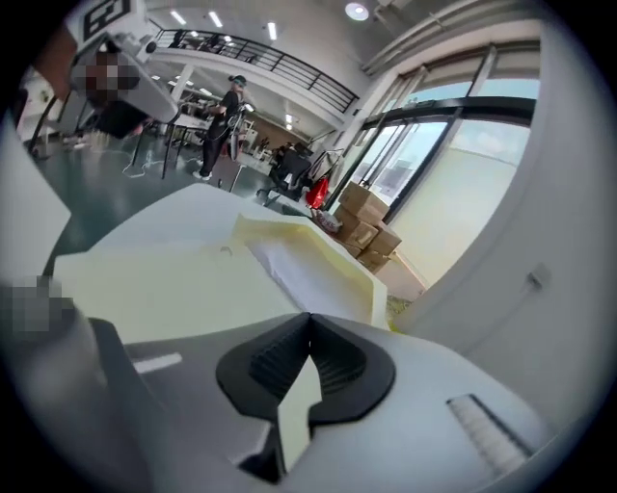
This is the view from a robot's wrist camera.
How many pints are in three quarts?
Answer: There are six pints in three quarts.
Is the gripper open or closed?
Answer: The gripper looks closed, with its black fingers meeting at the tips.
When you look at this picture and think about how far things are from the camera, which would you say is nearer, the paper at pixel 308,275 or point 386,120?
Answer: Looks like the paper at pixel 308,275.
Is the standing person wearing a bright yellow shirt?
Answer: No, the standing person is wearing dark clothes.
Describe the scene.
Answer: A wrist or hand-held camera looks over a pale work surface with light yellow, paper-like material on it, and black gripper fingers are in the foreground. Behind it is a large indoor workspace with a railed upper level, tall windows and stacked cardboard boxes. A person in dark clothes and a cap stands in the background.
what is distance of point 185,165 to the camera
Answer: Around 6.3 feet.
